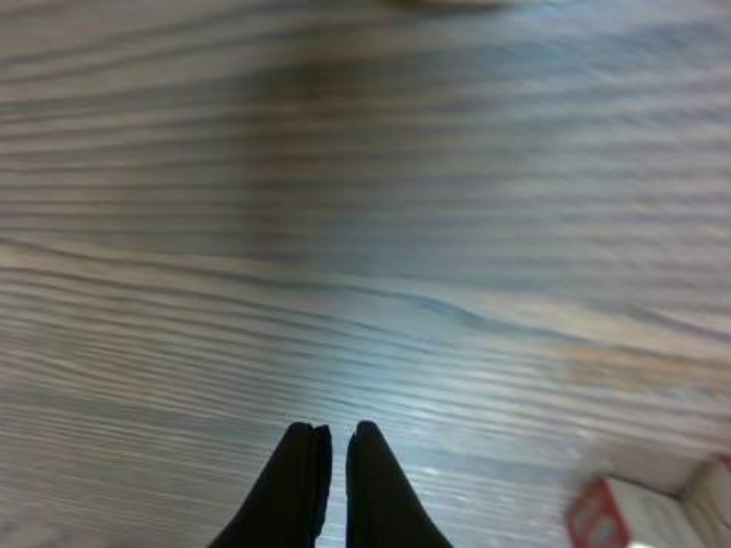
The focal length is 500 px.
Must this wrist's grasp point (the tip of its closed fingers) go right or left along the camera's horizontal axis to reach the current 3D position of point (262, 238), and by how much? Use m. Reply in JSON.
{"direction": "left", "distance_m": 0.025}

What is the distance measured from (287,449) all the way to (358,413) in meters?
0.12

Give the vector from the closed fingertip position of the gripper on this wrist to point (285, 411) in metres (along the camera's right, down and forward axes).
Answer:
(-0.022, 0.021, 0.099)

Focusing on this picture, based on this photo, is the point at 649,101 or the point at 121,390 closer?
the point at 649,101

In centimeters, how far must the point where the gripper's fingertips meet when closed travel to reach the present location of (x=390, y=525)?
3.8

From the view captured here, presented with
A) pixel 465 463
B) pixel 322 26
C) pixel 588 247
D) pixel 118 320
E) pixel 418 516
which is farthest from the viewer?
pixel 465 463

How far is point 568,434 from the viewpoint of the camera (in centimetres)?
19.0

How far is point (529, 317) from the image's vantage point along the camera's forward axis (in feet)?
0.56

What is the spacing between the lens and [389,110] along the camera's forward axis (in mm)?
142

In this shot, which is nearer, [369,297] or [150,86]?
[150,86]

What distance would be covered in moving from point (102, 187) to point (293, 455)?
4.86 inches

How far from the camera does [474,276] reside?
16.4 cm

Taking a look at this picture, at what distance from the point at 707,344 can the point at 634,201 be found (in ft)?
0.19

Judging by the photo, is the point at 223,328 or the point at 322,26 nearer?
the point at 322,26

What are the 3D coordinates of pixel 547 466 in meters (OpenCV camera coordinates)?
(0.070, 0.075, 0.198)

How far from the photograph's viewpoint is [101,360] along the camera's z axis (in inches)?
7.39

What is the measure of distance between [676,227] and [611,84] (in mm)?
48

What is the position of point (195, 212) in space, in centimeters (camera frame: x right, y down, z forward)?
(-5.6, -2.0, 15.8)

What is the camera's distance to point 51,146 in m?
0.15

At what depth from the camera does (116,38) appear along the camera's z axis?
0.447 ft

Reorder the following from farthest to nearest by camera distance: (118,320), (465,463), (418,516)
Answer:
(465,463) → (118,320) → (418,516)

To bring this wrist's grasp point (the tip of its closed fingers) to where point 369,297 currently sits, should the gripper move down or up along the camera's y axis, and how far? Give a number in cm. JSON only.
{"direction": "up", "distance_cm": 2.6}

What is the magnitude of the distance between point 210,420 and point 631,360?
0.517ft

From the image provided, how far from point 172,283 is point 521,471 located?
0.499ft

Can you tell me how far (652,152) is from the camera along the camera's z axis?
0.475ft

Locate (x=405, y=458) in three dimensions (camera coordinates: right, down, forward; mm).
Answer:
(16, 74, 201)

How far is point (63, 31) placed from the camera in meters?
0.14
